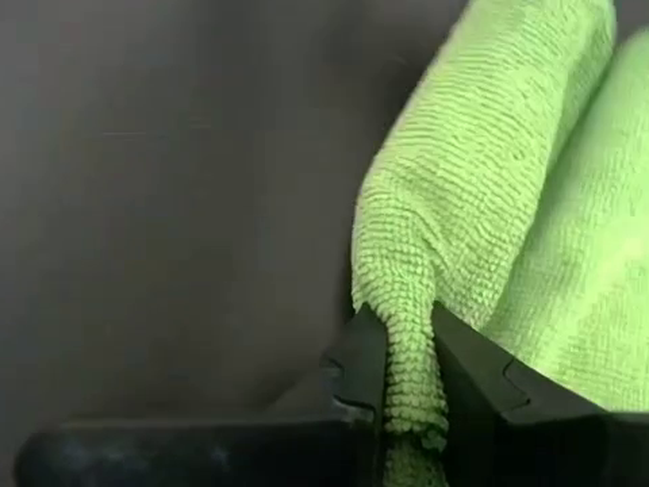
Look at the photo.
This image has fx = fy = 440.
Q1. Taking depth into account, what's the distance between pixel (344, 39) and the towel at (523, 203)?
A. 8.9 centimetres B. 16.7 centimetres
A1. A

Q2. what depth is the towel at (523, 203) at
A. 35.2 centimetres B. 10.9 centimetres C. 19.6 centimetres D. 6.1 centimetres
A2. B

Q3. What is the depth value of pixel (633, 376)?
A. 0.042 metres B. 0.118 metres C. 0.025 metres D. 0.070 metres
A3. B

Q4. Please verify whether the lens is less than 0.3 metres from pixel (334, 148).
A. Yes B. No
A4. A

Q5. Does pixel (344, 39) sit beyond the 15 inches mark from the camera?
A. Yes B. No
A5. B

